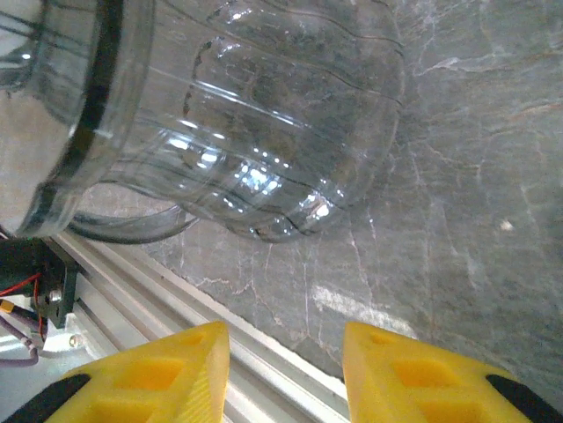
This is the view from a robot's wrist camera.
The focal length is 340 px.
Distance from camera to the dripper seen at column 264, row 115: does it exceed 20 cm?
No
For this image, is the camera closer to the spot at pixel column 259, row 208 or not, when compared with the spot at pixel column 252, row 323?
Yes
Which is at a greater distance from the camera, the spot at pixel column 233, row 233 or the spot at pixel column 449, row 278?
The spot at pixel column 233, row 233
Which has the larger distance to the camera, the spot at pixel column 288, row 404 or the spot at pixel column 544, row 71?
The spot at pixel column 288, row 404
